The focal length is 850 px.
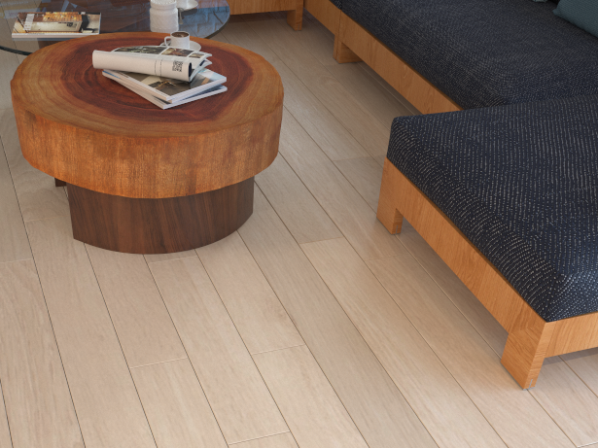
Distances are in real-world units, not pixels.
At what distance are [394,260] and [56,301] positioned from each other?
1129 millimetres

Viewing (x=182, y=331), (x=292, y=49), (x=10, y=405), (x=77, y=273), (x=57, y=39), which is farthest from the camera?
(x=292, y=49)

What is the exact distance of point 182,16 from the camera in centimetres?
364

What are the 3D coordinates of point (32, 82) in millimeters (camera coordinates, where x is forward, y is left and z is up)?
(2910, 874, 455)

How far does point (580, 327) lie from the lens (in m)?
2.34

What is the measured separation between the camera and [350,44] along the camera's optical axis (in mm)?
4310

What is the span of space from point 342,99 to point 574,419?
2.16 meters

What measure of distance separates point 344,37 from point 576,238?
2292 millimetres

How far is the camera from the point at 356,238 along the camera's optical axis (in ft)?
10.0

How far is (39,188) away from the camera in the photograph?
127 inches

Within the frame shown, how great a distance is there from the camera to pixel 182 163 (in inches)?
105

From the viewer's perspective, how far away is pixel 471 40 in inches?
139

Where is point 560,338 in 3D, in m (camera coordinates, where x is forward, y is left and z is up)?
(2.33, -0.71, -0.31)

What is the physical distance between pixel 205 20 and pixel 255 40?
109cm

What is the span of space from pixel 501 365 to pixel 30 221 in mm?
1688

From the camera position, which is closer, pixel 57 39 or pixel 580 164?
pixel 580 164

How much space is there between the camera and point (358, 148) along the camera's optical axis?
3.67 m

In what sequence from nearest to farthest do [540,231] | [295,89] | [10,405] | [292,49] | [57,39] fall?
1. [10,405]
2. [540,231]
3. [57,39]
4. [295,89]
5. [292,49]

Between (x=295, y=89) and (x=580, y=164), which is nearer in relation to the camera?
(x=580, y=164)

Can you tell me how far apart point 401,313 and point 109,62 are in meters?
1.22

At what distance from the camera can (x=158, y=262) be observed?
2848mm

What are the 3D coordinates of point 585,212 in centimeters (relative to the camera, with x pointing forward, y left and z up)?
(243, -78, 2)

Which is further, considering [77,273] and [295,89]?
[295,89]
